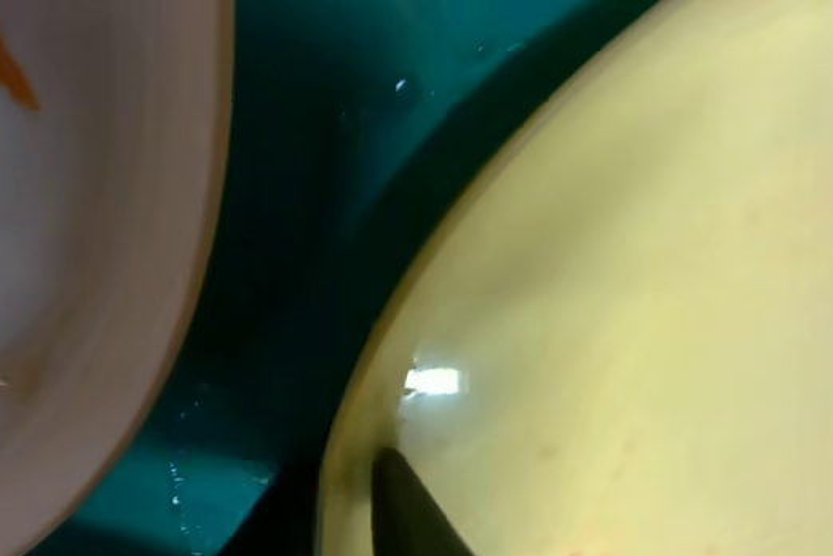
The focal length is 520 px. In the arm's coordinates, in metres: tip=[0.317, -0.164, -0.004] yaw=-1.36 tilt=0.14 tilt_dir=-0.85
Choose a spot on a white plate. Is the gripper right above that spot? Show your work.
White plate: at (23, 221)
Where the gripper would land: (342, 472)
Offset right in the picture ≈ -0.044 m
Offset up in the picture ≈ 0.049 m
Picture right, in the arm's axes = (cos(yaw), sin(yaw)) = (cos(-1.36), sin(-1.36)) = (0.209, -0.978)
Picture up, in the arm's axes = (-sin(yaw), cos(yaw)) = (0.978, 0.209)
Move = offset right × picture right + offset up × picture up = -0.044 × (0.209, -0.978) + 0.049 × (0.978, 0.209) = (0.039, 0.053) m
Goal = tip + move = (0.317, -0.164) + (0.039, 0.053) = (0.356, -0.111) m
Distance to move = √(0.039² + 0.053²) = 0.066 m
Lined up (within 0.02 m)? 0.066 ≥ 0.02, so no
